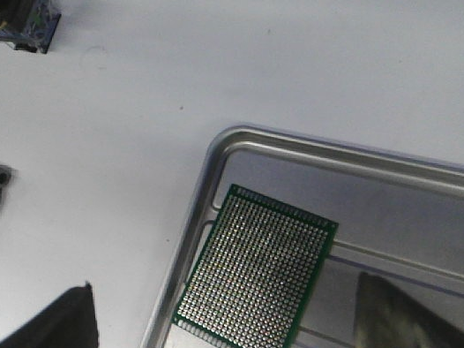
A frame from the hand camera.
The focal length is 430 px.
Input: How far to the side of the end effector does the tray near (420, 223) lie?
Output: Roughly 9.4 centimeters right for the tray near (420, 223).
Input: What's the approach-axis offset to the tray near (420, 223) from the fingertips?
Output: 9.5 centimeters more.
